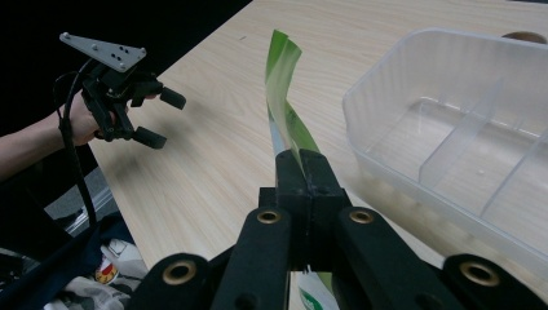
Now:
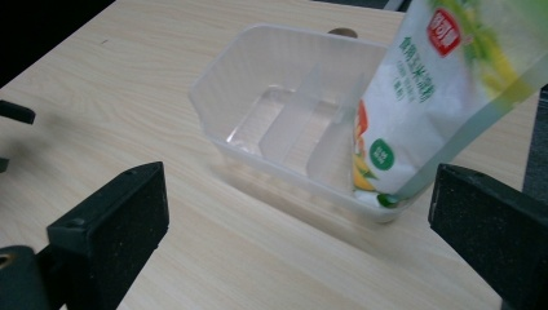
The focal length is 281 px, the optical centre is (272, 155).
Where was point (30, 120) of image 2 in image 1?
[181, 106]
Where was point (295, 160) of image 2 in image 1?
[448, 189]
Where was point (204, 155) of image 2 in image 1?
[338, 164]
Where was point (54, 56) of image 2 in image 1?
[200, 49]
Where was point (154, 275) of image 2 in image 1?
hidden
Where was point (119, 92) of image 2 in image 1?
[254, 87]
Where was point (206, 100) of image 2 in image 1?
[356, 109]
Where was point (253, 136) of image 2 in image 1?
[396, 152]
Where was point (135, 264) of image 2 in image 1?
on the gripper
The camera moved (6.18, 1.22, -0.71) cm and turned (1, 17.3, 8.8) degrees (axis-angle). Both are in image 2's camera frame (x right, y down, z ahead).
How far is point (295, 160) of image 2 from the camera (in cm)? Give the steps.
Match in image 1: (448, 189)
Lens distortion: small
Without the rotation = (448, 189) rotated by (-1, -17.3, -8.8) degrees = (349, 171)
Shift in x = 349 - 295 = 54 px
Pixels from centre = 349 - 272 = 77 px
Depth = (focal length * move right - pixels from centre * move ahead) / shift = (281 * 6.18 - 77 * (-0.71)) / 54 = (1736.58 - (-54.67)) / 54 = 1791.25 / 54 = 33.2 cm
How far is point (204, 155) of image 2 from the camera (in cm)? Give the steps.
Match in image 1: (338, 164)
Lens distortion: small
Without the rotation = (338, 164) rotated by (-1, -17.3, -8.8) degrees = (253, 165)
Shift in x = 253 - 204 = 49 px
Pixels from centre = 253 - 272 = -19 px
Depth = (focal length * move right - pixels from centre * move ahead) / shift = (281 * 6.18 - (-19) * (-0.71)) / 49 = (1736.58 - 13.49) / 49 = 1723.09 / 49 = 35.2 cm
